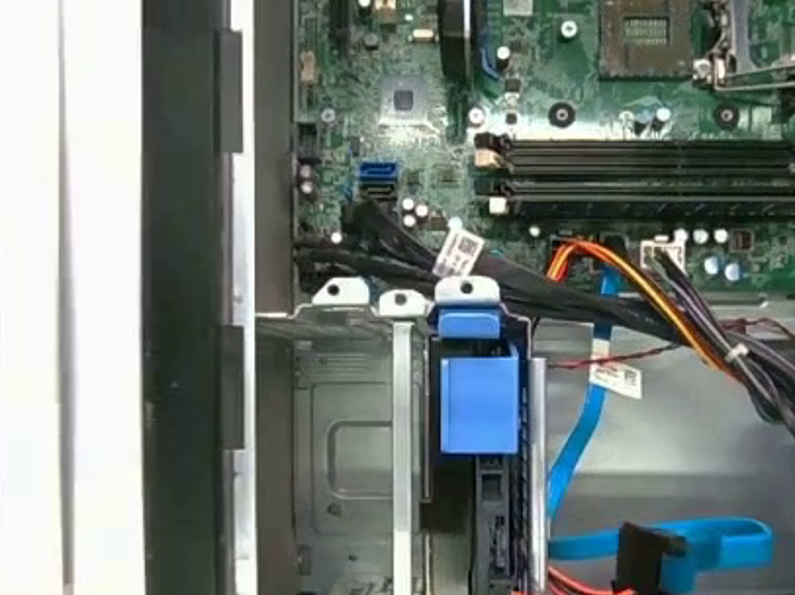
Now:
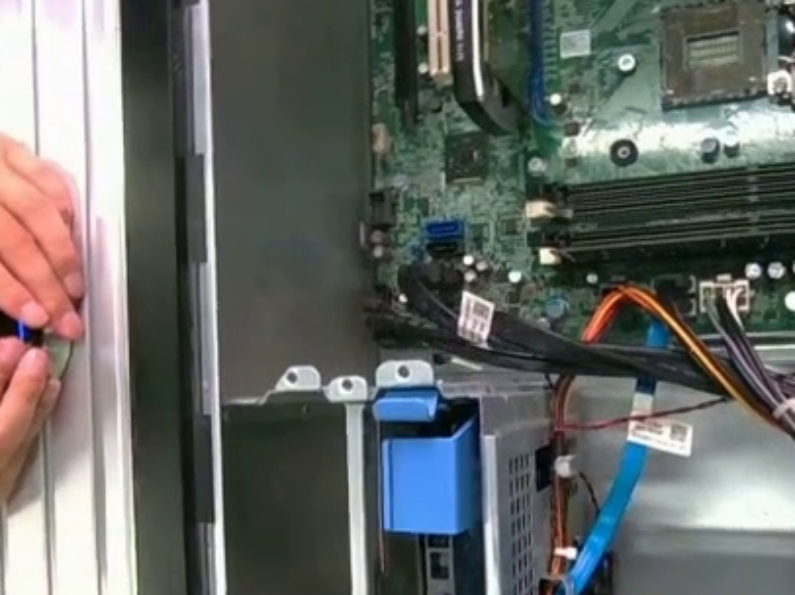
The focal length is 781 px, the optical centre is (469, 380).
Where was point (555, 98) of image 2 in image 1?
[502, 52]
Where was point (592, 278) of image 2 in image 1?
[534, 231]
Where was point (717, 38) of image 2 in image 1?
[649, 20]
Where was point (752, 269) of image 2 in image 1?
[681, 233]
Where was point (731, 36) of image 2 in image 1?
[661, 20]
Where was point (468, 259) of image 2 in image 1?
[408, 203]
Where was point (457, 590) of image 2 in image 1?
[509, 512]
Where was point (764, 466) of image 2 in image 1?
[668, 415]
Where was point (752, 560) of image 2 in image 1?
[657, 502]
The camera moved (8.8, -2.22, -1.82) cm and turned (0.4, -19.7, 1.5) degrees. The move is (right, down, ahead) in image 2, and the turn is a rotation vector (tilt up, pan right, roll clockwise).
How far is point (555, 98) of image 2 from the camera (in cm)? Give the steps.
Same point in image 1: (502, 52)
Lens distortion: small
Corrected for the turn = (502, 52) rotated by (-0.4, 19.7, -1.5) degrees = (776, 29)
Disparity in x = 776 - 555 = 221 px
Pixels from centre = 776 - 469 = 307 px
Depth = (focal length × move right - pixels from centre × move ahead) / disparity = (781 × 8.8 - 307 × (-1.82)) / 221 = (6872.8 - (-558.74)) / 221 = 7431.54 / 221 = 33.6 cm
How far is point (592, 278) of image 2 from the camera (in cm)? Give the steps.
Same point in image 1: (534, 231)
Lens distortion: small
Corrected for the turn = (534, 231) rotated by (-0.4, 19.7, -1.5) degrees = (819, 217)
Disparity in x = 819 - 592 = 227 px
Pixels from centre = 819 - 469 = 350 px
Depth = (focal length × move right - pixels from centre × move ahead) / disparity = (781 × 8.8 - 350 × (-1.82)) / 227 = (6872.8 - (-637)) / 227 = 7509.8 / 227 = 33.1 cm
